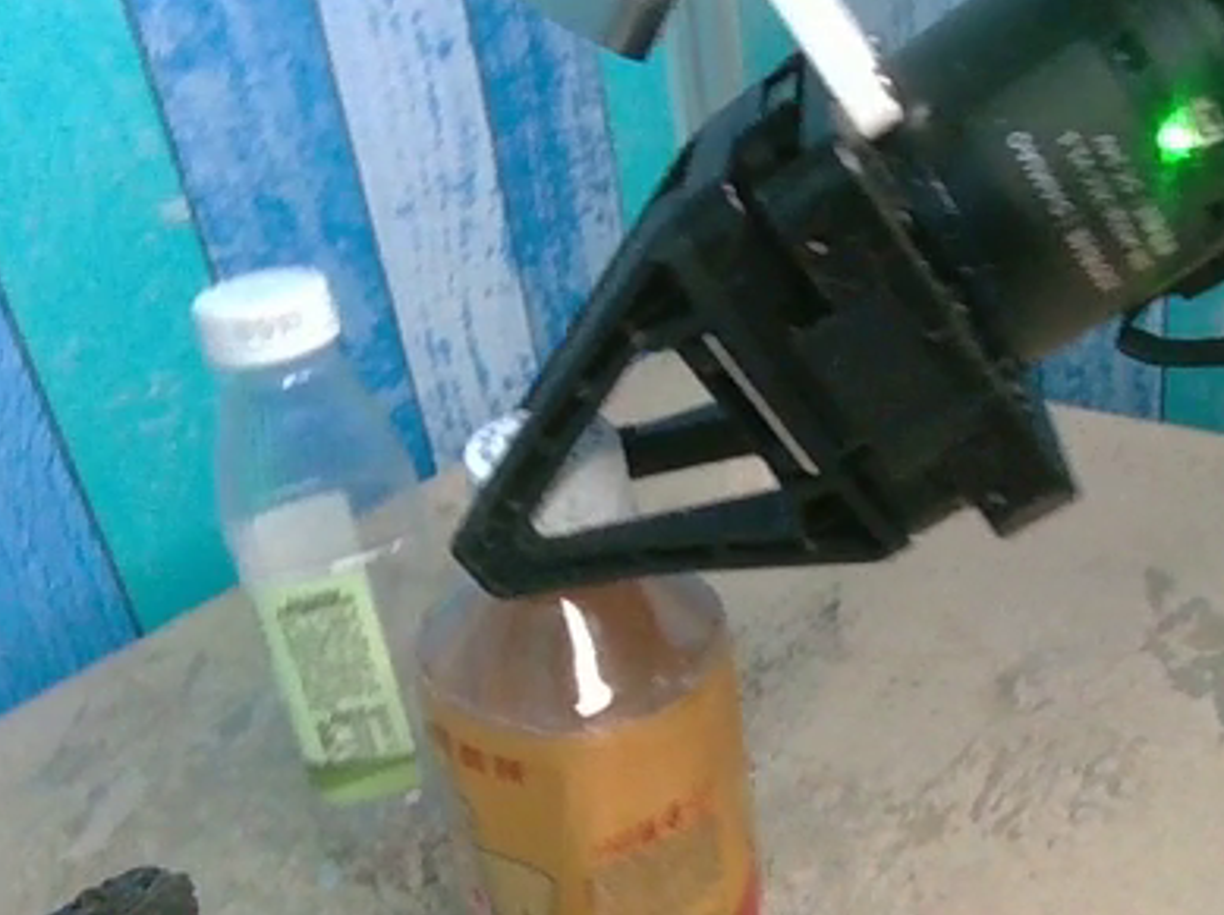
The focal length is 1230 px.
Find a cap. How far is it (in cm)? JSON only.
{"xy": [256, 319], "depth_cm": 35.0}
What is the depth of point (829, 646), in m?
0.523
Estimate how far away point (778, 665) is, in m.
0.515
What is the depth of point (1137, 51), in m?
0.173
